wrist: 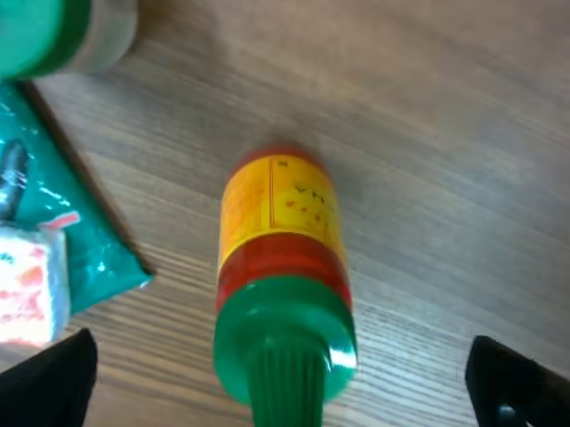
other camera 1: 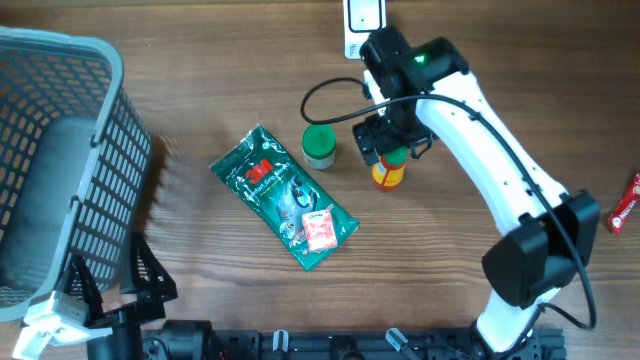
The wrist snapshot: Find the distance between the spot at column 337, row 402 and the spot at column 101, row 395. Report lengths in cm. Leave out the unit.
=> 19.4
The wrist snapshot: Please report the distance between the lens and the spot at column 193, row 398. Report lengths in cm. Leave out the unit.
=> 31.8
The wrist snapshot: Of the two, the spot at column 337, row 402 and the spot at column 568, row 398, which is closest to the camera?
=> spot at column 568, row 398
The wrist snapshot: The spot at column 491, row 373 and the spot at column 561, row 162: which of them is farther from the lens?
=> spot at column 561, row 162
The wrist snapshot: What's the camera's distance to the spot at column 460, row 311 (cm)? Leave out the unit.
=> 29.3
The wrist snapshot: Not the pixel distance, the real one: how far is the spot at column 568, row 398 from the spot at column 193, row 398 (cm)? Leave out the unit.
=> 30.7
